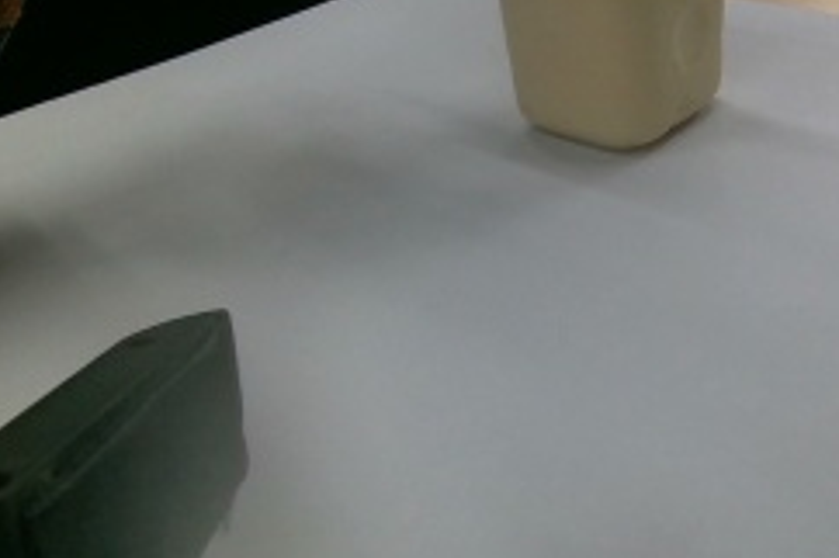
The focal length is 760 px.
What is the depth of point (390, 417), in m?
0.237
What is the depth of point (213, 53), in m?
0.564
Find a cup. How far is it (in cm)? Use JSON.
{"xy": [615, 12], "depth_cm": 30.5}
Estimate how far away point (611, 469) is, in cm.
20.9
